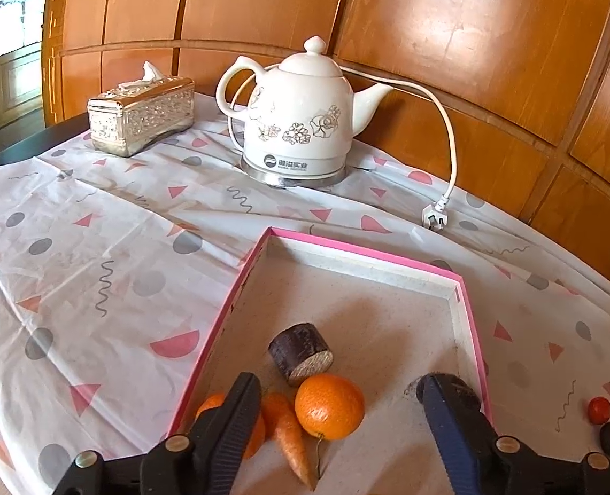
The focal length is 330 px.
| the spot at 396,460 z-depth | 166mm |
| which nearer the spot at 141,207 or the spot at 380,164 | The spot at 141,207 |
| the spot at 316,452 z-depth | 162mm |
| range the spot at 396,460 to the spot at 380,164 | 413mm |
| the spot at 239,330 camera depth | 231mm |
